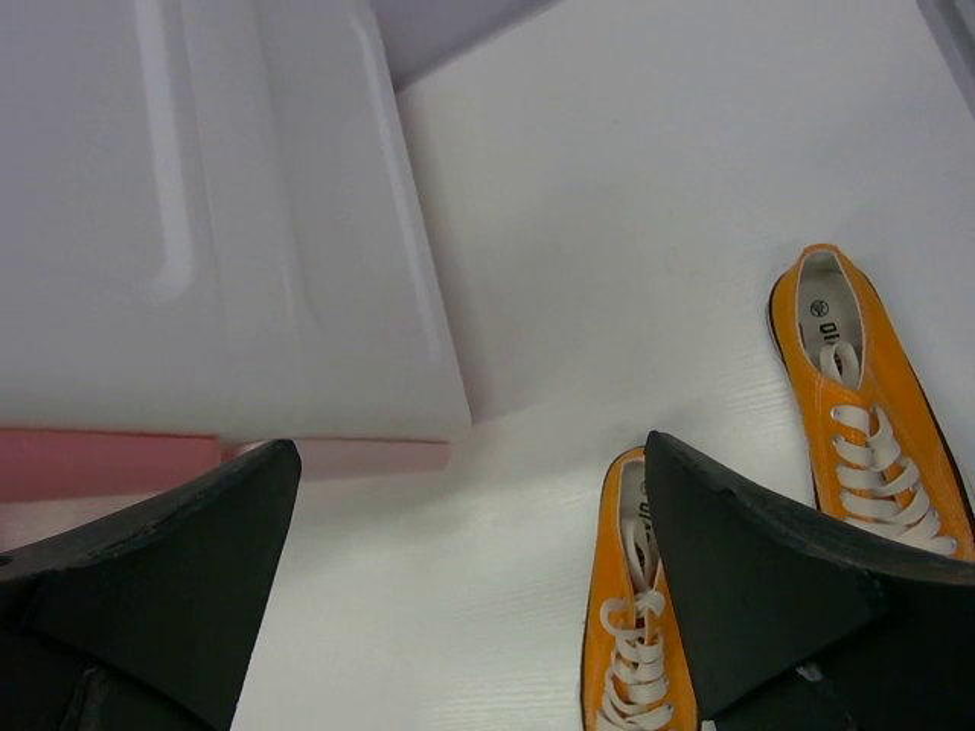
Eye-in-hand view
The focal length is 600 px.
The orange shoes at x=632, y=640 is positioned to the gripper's right.
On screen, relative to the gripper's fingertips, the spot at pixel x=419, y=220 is higher.
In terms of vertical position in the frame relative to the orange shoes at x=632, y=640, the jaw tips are further up.
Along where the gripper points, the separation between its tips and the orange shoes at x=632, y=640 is 2.9 centimeters.
